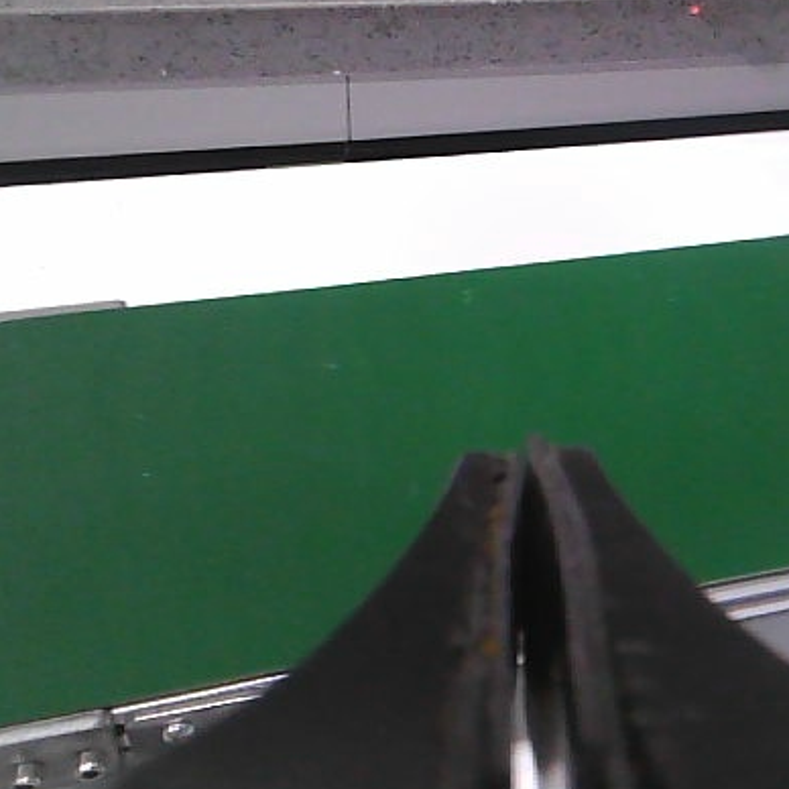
To line the gripper up with the green conveyor belt, it needs to move 11.3 centimeters to the left.
Measured along the approach axis, the fingertips are short of the green conveyor belt by 16.9 centimeters.
